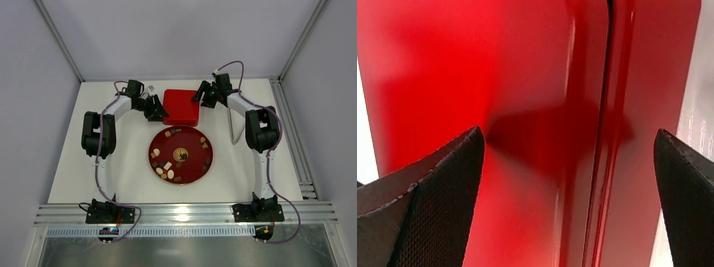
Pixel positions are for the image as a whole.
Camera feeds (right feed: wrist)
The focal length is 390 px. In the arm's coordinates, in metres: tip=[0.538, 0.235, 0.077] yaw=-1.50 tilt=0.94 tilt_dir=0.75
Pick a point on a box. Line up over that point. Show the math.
Box: pixel (474, 52)
Where the gripper would land: (567, 138)
Gap right in the picture: about -0.026 m
Gap up in the picture: about 0.032 m
Picture right, in the arm's axes = (cos(yaw), sin(yaw)) = (cos(-1.50), sin(-1.50)) = (0.071, -0.997)
Picture up, in the arm's axes = (-sin(yaw), cos(yaw)) = (0.997, 0.071)
Move = gap right * picture right + gap up * picture up = -0.026 * (0.071, -0.997) + 0.032 * (0.997, 0.071) = (0.030, 0.028) m
Goal = tip + move = (0.538, 0.235) + (0.030, 0.028) = (0.568, 0.263) m
Distance to move = sqrt(0.030^2 + 0.028^2) = 0.041 m
Lined up to begin with (within 0.02 m)? 0.041 >= 0.02, so no
